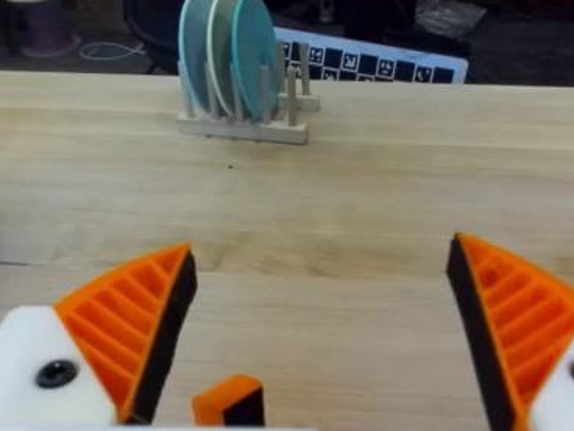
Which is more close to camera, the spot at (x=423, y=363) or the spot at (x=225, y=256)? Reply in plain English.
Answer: The spot at (x=423, y=363) is closer.
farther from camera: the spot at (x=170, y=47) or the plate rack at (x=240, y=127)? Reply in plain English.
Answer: The spot at (x=170, y=47) sits farther back.
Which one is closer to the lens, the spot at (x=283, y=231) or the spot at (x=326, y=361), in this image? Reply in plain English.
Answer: The spot at (x=326, y=361), it seems.
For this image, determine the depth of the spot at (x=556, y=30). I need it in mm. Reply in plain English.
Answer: It's about 3032mm away.
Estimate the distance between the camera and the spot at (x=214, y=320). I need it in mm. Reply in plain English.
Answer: Roughly 374mm.
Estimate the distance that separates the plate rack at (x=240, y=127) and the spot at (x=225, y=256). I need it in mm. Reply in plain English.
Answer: About 167mm, straight-line.
